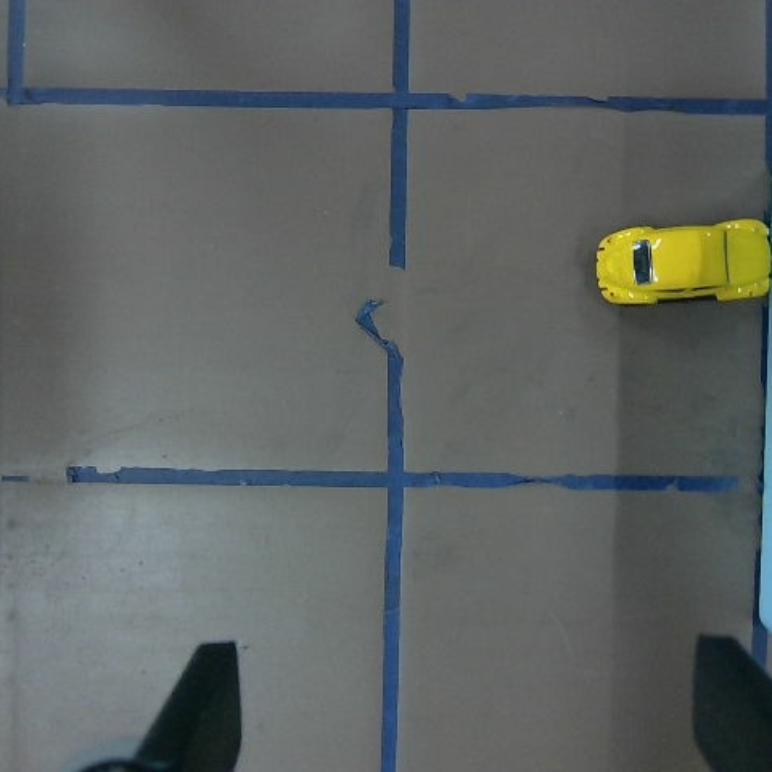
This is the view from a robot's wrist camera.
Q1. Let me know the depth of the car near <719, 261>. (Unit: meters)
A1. About 0.441m

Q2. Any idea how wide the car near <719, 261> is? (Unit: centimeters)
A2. About 4.2cm

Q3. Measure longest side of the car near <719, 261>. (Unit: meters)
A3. About 0.106m

